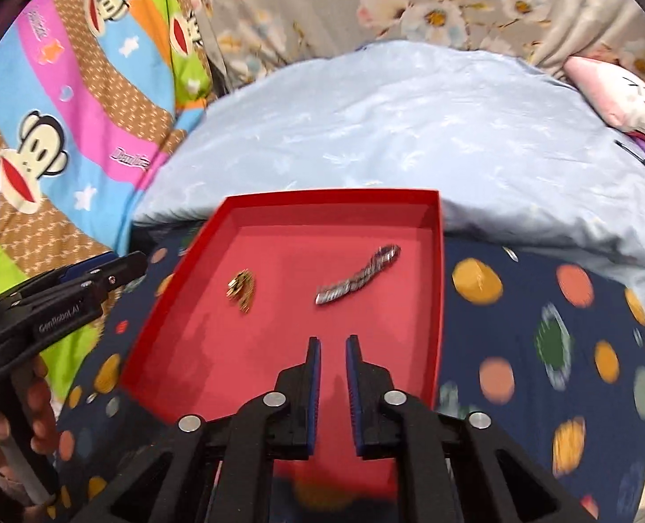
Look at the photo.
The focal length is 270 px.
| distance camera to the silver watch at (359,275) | 24.4 centimetres |
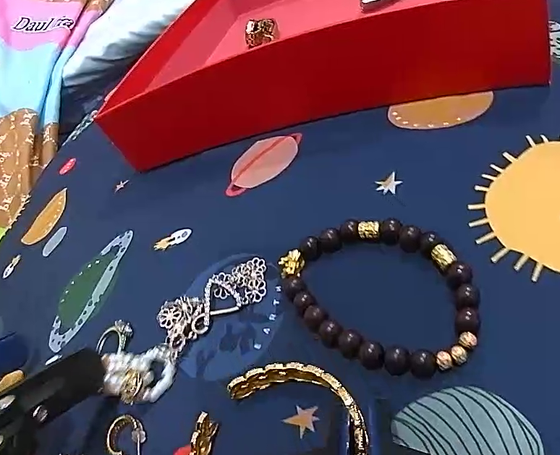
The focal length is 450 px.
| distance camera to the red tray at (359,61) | 19.2 centimetres |
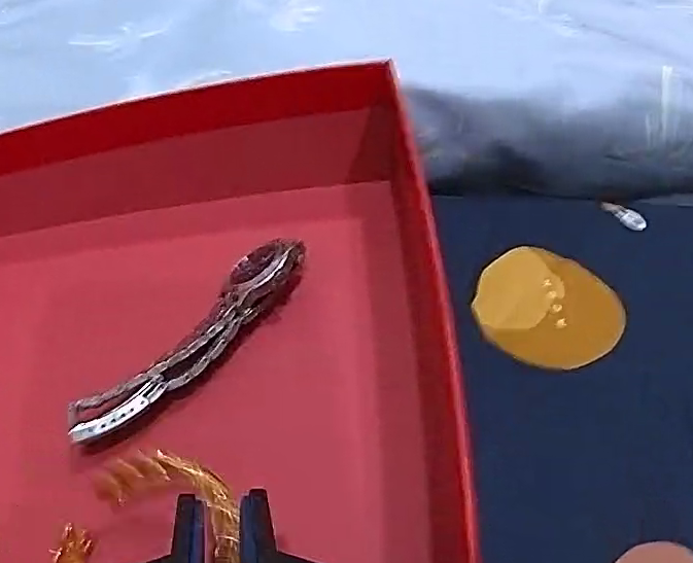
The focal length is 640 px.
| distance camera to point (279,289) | 19.7 centimetres |
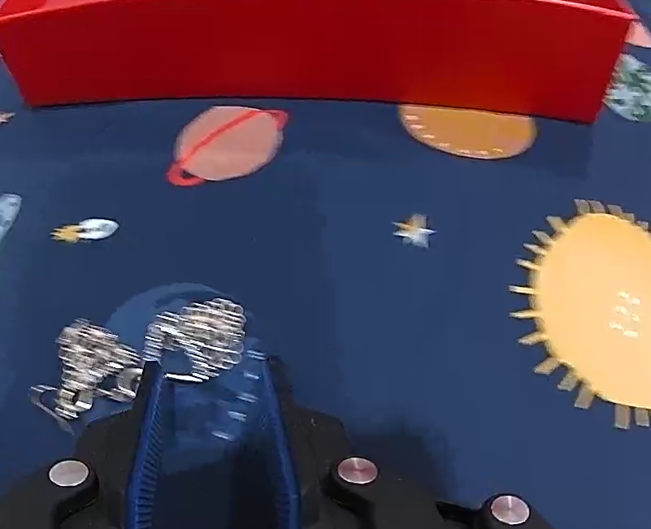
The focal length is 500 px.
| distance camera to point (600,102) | 16.3 centimetres |
